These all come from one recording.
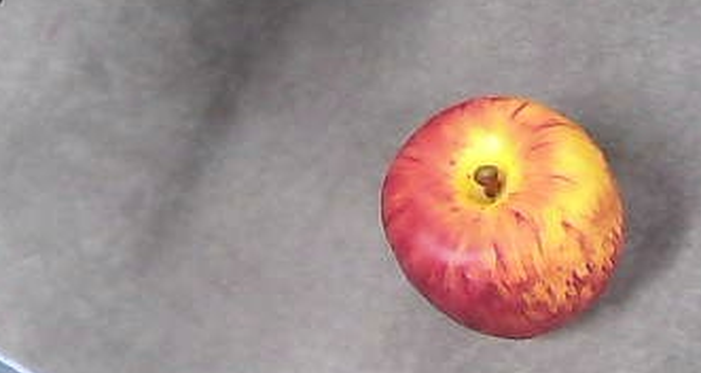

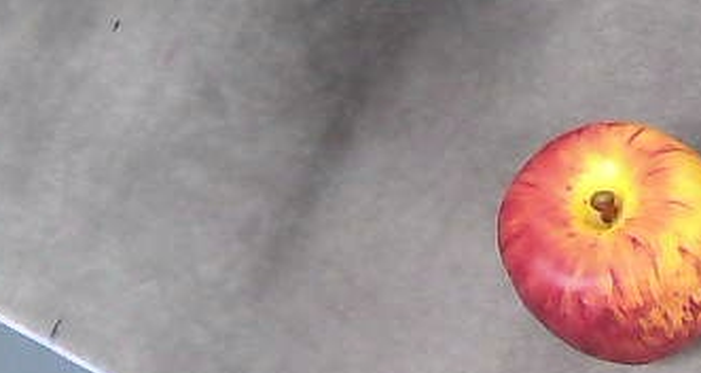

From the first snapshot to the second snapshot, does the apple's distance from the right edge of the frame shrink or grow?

shrink

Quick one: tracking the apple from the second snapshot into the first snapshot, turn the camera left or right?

left

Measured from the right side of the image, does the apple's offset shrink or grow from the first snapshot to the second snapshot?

shrink

